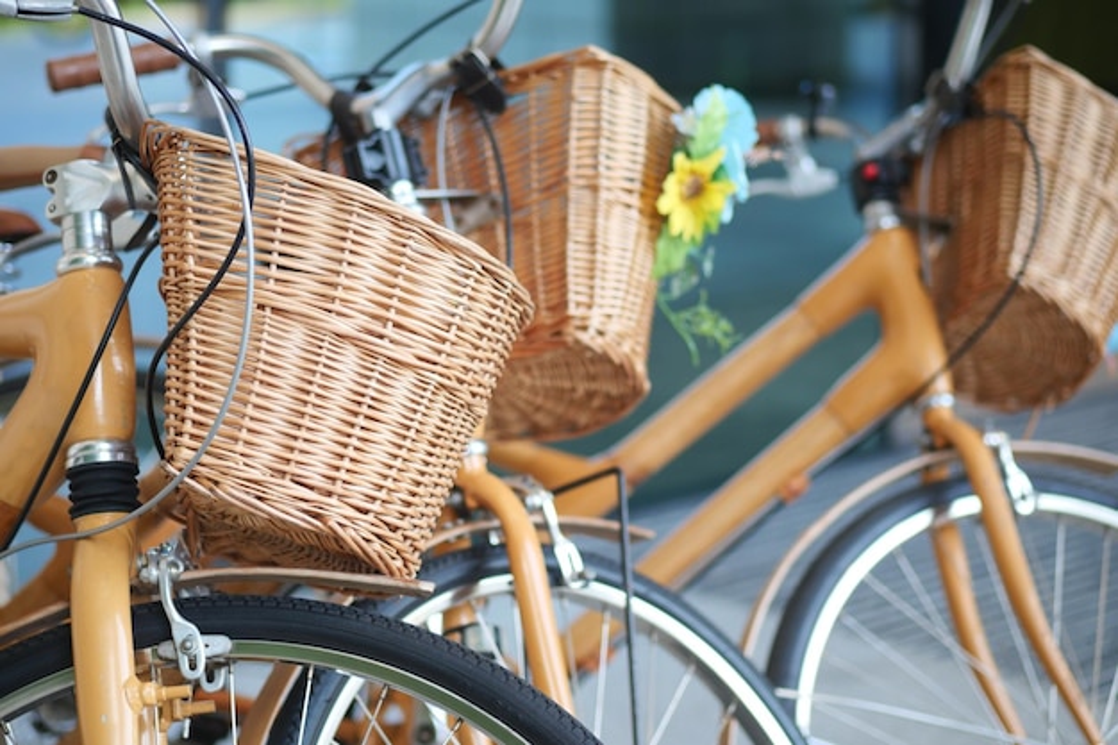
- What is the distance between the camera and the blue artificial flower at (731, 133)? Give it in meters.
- about 1.83 meters
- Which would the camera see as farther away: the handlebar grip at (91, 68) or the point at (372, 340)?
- the handlebar grip at (91, 68)
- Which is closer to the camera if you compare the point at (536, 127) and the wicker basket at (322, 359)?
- the wicker basket at (322, 359)
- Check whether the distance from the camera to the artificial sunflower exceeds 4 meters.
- no
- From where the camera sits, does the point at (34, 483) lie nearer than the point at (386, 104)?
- yes
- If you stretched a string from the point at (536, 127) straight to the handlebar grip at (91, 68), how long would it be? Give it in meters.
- about 0.37 meters
